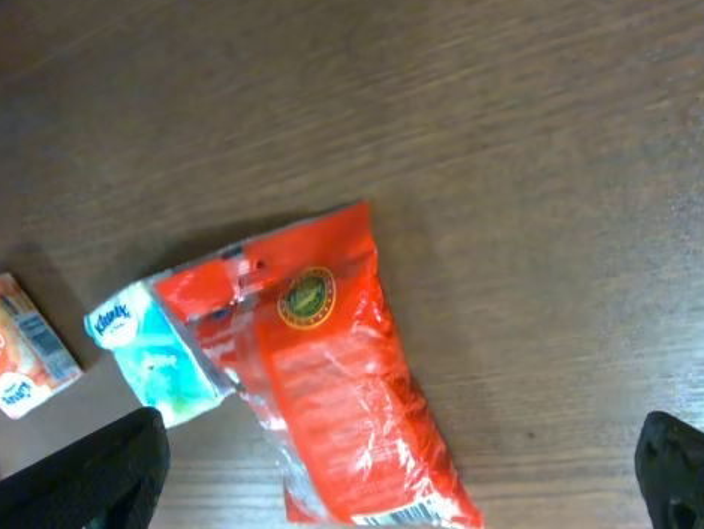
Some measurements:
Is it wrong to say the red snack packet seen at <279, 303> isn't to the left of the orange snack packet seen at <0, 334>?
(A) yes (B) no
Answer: (B)
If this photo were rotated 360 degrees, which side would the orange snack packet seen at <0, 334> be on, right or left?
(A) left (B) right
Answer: (A)
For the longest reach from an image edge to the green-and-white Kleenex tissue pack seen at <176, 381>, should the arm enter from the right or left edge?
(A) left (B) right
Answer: (B)
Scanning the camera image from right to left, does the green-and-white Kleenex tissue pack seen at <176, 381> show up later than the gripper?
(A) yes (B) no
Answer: (A)
